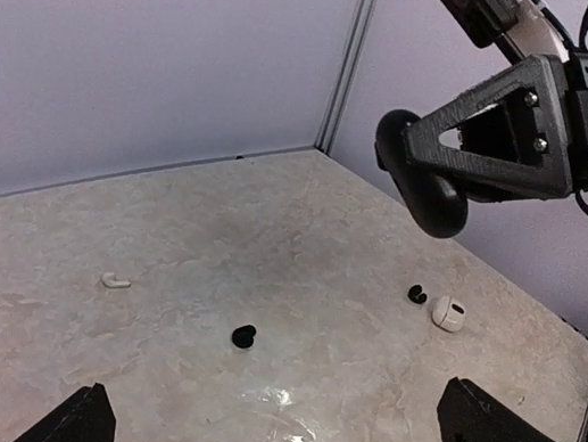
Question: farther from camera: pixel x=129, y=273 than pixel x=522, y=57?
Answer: yes

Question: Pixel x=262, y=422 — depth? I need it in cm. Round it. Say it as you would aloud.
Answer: thirty-one centimetres

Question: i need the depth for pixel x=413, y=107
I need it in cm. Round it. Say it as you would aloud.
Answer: seventy-eight centimetres

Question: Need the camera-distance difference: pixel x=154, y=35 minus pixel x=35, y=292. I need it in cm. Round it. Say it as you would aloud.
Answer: eighteen centimetres

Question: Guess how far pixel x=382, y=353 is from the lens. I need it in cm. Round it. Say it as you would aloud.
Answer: forty-two centimetres

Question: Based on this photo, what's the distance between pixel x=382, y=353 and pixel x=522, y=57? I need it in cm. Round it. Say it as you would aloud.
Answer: thirty-three centimetres

